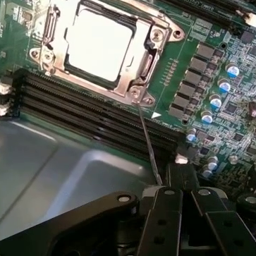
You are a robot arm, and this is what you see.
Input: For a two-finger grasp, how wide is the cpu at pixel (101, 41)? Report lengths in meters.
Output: 0.044m
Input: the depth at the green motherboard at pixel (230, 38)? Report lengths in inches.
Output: 7.4in
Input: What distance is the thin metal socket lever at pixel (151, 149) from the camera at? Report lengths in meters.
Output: 0.226m
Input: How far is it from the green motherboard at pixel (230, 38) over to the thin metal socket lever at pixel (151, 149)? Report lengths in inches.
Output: 4.2in
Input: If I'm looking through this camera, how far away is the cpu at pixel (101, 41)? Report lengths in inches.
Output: 7.6in
